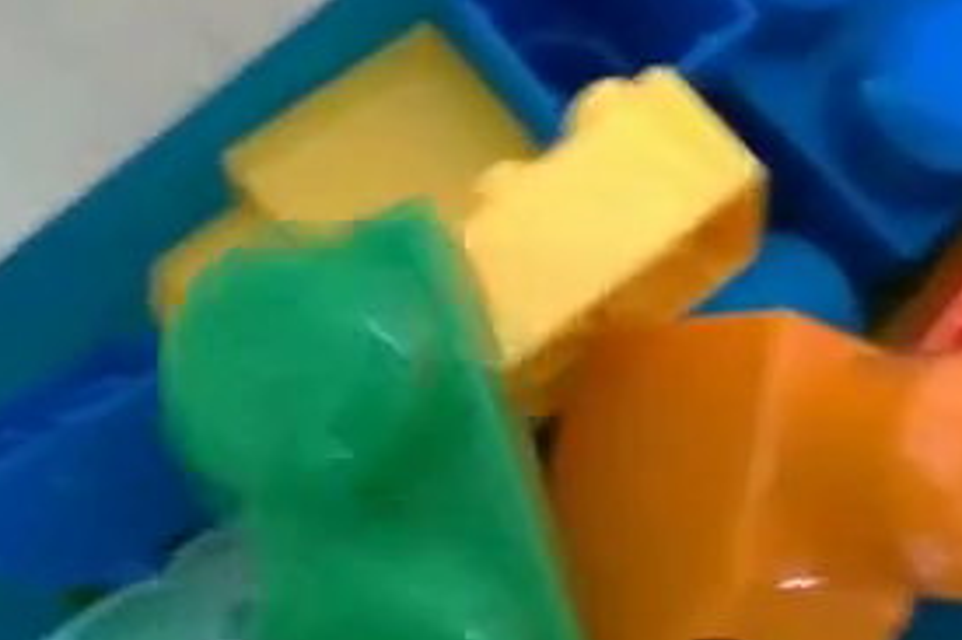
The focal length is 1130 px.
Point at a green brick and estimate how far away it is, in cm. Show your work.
Pixel: (341, 417)
Opposite edges: (258, 557), (534, 467)
Size in the image = sqrt((534 - 258)^2 + (557 - 467)^2) = 290 px
Actual size: about 3.1 cm
Depth = focal length * actual size / size in the image = 1130 * 3.1 / 290 = 12.1 cm
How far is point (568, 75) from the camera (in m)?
0.161
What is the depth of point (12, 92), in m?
0.219
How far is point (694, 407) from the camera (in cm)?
13.8
